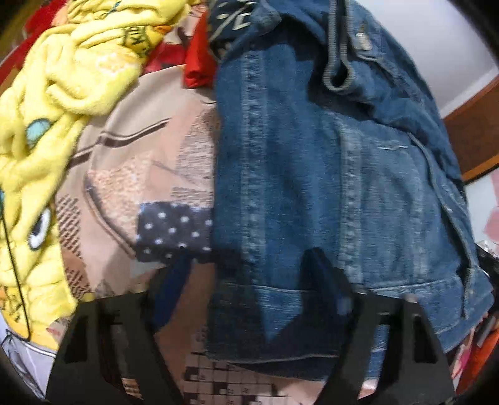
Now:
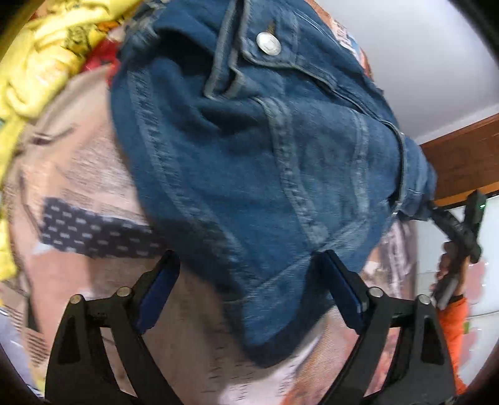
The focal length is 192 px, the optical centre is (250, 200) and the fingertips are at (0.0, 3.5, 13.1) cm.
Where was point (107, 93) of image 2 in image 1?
[188, 91]
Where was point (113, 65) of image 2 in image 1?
[185, 64]
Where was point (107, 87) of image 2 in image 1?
[182, 86]
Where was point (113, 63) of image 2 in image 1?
[184, 62]
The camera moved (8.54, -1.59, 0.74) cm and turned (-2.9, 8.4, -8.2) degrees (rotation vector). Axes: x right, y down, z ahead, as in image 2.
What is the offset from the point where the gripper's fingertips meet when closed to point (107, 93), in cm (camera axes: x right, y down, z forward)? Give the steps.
Match in image 1: (188, 91)
Lens distortion: too large to triangulate
Depth by eye: about 13.9 cm
Right of the camera: about -15.4 cm
Down from the camera: about -11.6 cm
Offset = (right, down, depth) - fingertips = (-15.4, -11.6, 13.9) - (0.0, 3.5, 13.1) = (-15.4, -15.1, 0.8) cm
Between the fingers? no
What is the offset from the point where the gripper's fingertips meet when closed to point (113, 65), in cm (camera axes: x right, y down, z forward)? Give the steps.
Match in image 1: (185, 64)
Lens distortion: too large to triangulate
Depth by eye: about 13.7 cm
Right of the camera: about -15.9 cm
Down from the camera: about -15.8 cm
Offset = (right, down, depth) - fingertips = (-15.9, -15.8, 13.7) - (0.0, 3.5, 13.1) = (-15.9, -19.3, 0.6) cm
Between the fingers? no
